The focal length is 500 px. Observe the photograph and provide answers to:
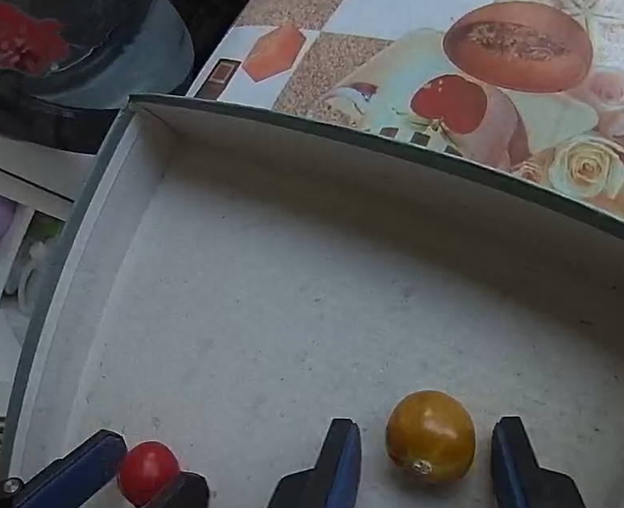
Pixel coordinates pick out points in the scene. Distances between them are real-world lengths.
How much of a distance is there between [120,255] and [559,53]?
0.621 ft

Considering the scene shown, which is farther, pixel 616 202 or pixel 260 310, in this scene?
pixel 260 310

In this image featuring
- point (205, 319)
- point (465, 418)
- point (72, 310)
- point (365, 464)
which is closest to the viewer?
point (465, 418)

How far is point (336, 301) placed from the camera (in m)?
0.150

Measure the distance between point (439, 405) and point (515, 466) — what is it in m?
0.026

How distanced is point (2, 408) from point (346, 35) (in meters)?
0.608

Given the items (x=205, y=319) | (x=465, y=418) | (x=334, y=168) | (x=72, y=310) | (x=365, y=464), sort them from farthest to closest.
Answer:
(x=72, y=310) → (x=205, y=319) → (x=334, y=168) → (x=365, y=464) → (x=465, y=418)

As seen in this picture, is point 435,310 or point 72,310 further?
point 72,310

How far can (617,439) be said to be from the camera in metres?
0.100

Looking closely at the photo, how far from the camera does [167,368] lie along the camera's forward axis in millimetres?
178

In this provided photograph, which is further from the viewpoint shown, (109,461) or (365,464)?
(109,461)

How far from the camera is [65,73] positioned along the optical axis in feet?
2.122

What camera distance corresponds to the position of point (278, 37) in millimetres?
208

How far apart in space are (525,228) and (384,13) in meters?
0.117

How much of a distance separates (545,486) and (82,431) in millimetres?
196

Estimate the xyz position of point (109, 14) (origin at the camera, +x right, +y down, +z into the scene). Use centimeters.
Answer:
(-23.3, -26.1, 46.7)

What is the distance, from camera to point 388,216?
14.9 cm

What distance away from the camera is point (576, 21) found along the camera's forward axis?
141 millimetres

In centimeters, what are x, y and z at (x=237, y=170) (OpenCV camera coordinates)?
(-2.9, -3.2, 18.8)

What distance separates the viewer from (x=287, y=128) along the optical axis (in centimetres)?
14.4

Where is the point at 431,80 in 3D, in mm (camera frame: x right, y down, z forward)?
(39, -61, 161)

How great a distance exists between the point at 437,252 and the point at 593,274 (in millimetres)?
45

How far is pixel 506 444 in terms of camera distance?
96 millimetres
